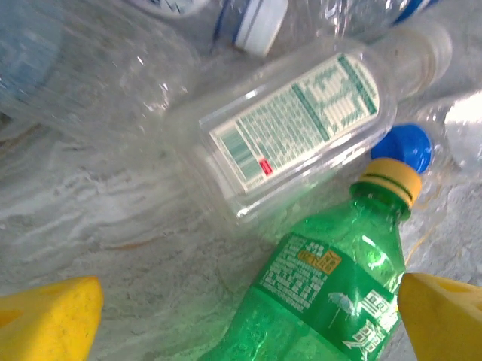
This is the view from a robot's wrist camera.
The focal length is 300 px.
After applying np.flipud to the image, which would appear higher, the white-labelled bottle at column 254, row 143 or the green bottle at column 320, row 304?
Answer:
the green bottle
To crop the white-labelled bottle at column 254, row 143 out of the photo while keeping the green bottle at column 320, row 304, which edge should you trim from: bottom or top?
Answer:
top
